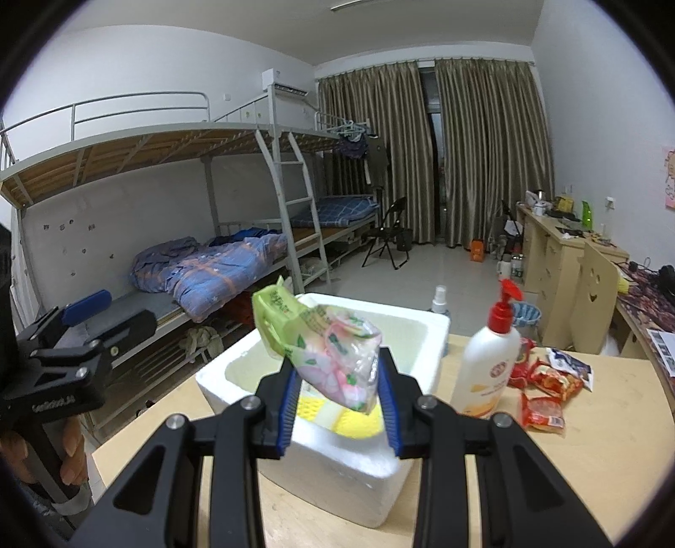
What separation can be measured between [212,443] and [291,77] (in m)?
4.196

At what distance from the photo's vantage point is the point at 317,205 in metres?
3.390

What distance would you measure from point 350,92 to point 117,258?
369.0cm

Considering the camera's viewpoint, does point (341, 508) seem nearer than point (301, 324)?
No

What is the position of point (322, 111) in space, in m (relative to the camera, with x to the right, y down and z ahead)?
(-0.246, -2.792, 3.409)

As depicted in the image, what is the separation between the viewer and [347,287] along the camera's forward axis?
2.464 metres

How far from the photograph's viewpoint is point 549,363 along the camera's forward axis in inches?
12.08

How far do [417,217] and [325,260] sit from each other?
188.6 centimetres

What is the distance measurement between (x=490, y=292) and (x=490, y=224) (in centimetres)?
131.9

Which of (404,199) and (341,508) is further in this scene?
(404,199)

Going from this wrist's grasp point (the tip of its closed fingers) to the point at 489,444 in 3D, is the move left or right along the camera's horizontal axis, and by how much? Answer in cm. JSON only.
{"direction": "right", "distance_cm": 4.5}

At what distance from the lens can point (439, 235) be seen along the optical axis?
141.04 inches

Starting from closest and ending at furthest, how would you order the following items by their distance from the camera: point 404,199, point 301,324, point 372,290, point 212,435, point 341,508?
point 212,435, point 301,324, point 341,508, point 372,290, point 404,199

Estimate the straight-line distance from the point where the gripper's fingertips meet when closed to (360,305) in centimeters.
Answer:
15.5

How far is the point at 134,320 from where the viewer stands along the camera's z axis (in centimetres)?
11.8

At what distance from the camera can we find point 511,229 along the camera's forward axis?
230.0cm

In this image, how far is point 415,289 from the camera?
7.532ft

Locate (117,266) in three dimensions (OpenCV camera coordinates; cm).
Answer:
(-182.2, -17.3, 154.7)

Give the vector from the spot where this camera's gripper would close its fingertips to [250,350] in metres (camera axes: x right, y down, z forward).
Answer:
(-0.082, 0.022, 0.095)

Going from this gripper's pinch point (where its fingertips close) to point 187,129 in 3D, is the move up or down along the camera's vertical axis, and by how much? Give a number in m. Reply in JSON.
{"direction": "up", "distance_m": 0.926}

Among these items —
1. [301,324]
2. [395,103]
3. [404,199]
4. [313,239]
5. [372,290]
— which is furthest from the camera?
[395,103]

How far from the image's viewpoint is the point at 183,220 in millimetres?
2066

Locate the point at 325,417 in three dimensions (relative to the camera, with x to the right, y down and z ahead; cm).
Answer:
(-1.3, 13.2, 23.7)

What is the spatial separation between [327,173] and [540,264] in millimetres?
3283

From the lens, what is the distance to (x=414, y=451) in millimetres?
65

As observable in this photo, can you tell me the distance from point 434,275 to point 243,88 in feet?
10.187

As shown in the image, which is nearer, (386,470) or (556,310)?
(386,470)
